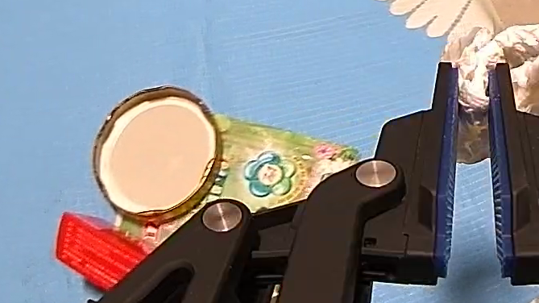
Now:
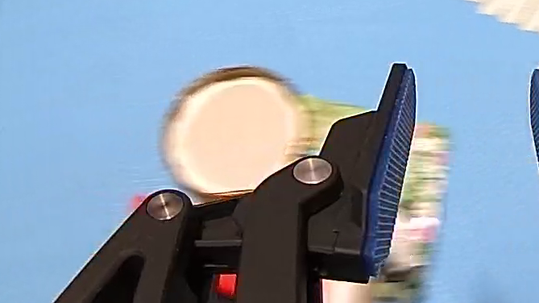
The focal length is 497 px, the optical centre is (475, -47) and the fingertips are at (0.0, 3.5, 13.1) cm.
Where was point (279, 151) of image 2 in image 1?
[200, 172]
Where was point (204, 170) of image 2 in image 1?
[126, 190]
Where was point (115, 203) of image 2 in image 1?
[54, 220]
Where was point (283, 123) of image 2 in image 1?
[205, 143]
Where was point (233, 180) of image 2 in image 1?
[154, 199]
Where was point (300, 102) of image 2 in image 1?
[213, 123]
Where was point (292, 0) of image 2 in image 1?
[219, 17]
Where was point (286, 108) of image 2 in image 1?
[208, 127]
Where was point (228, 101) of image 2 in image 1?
[149, 122]
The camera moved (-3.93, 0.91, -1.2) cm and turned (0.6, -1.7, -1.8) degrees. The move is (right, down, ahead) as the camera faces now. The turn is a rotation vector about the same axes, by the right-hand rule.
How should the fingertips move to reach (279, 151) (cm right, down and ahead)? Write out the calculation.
Match in image 1: (200, 172)
Lens distortion: too large to triangulate
Estimated depth ≈ 20.9 cm
Right of the camera ≈ -9.3 cm
Down from the camera ≈ 9.4 cm
Offset = (right, down, depth) - fingertips = (-9.3, 9.4, 20.9) - (0.0, 3.5, 13.1) = (-9.3, 5.9, 7.8) cm
Between the fingers? no
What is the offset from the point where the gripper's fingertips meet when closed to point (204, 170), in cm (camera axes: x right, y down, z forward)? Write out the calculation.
Match in image 1: (126, 190)
Lens distortion: too large to triangulate
Estimated depth ≈ 20.1 cm
Right of the camera ≈ -13.4 cm
Down from the camera ≈ 10.7 cm
Offset = (right, down, depth) - fingertips = (-13.4, 10.7, 20.1) - (0.0, 3.5, 13.1) = (-13.4, 7.2, 7.0) cm
Between the fingers? no
